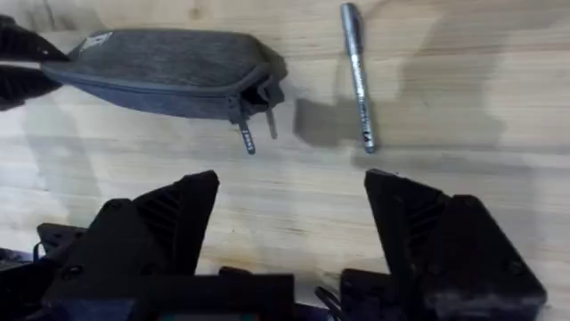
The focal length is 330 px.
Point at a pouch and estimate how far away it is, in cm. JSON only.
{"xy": [187, 74], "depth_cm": 27.8}
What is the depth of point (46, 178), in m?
0.502
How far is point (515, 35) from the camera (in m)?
0.266
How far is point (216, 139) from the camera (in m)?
0.386
